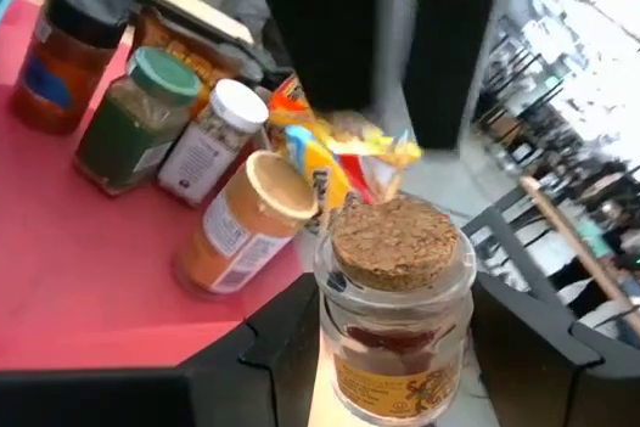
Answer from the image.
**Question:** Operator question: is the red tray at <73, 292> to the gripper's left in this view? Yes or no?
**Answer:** yes

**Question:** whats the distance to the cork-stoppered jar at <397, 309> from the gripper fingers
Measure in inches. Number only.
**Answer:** 1

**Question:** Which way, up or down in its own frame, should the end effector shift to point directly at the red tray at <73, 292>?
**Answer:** down

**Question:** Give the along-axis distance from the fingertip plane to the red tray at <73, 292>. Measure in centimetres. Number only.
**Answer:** 11

